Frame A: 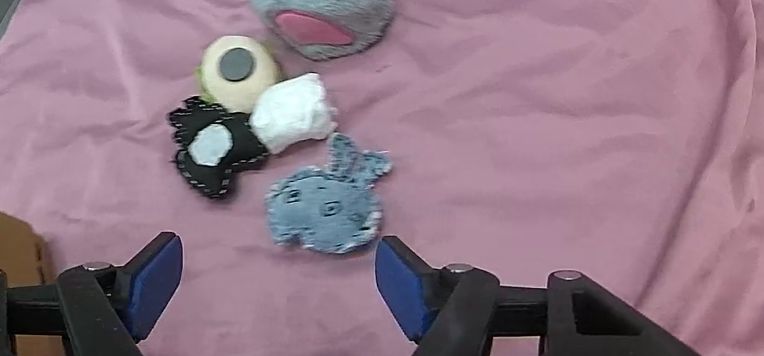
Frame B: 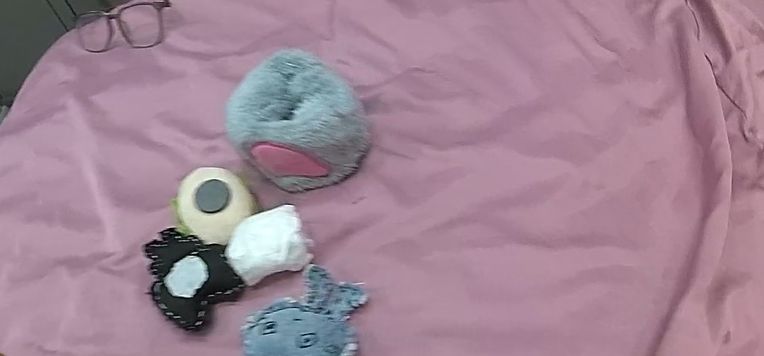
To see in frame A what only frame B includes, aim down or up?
up
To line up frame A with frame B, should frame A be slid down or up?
down
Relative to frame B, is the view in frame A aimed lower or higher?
lower
